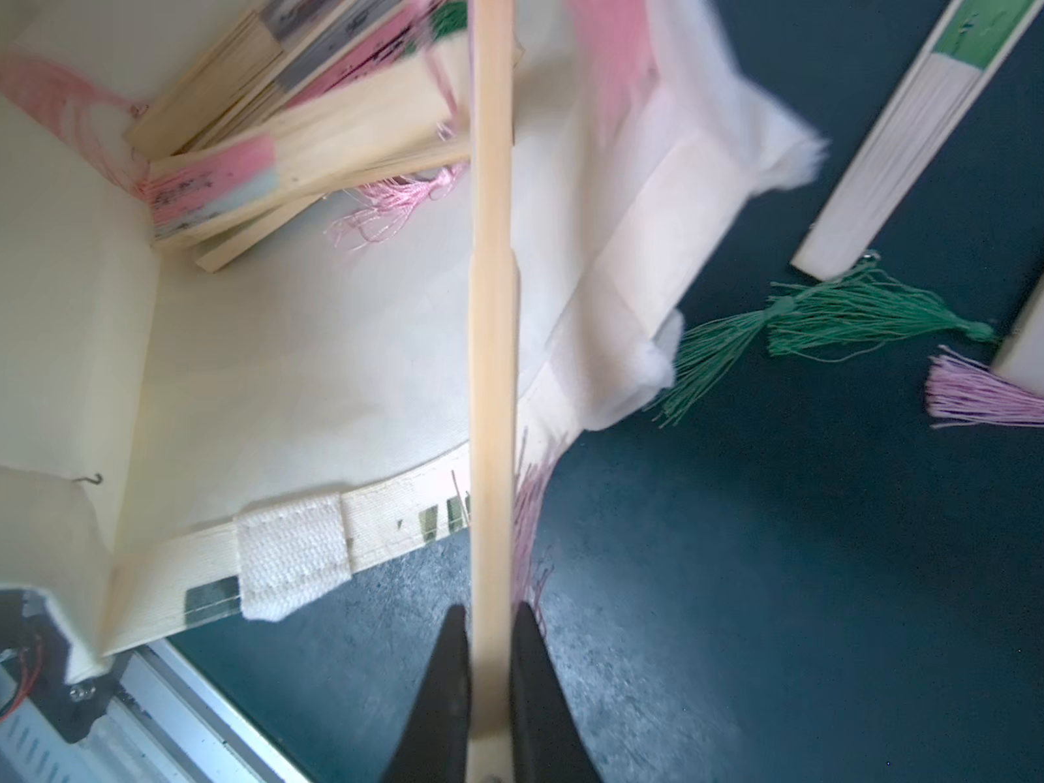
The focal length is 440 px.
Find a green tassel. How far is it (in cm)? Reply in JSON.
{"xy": [861, 308], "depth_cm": 19.6}
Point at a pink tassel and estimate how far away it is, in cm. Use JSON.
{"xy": [970, 395], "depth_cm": 18.4}
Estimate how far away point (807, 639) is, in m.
0.191
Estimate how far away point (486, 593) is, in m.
0.074
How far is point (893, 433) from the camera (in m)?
0.191
